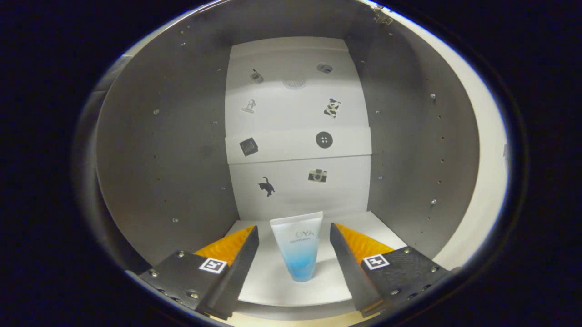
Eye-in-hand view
Seen from the camera, the cat at pixel (x=267, y=186) lies at a depth of 35.3 cm.
The white back panel at pixel (x=298, y=150) appears at a camera distance of 34.1 cm.
The depth of the round button at pixel (x=324, y=139) is 33.6 cm.
From the lens, the spot at (x=177, y=167) is about 16.2 cm away.
Measured from the camera, the farther of the spot at (x=333, y=154) and the spot at (x=413, y=197) is the spot at (x=333, y=154).
The photo places the spot at (x=306, y=173) at a depth of 34.8 cm.
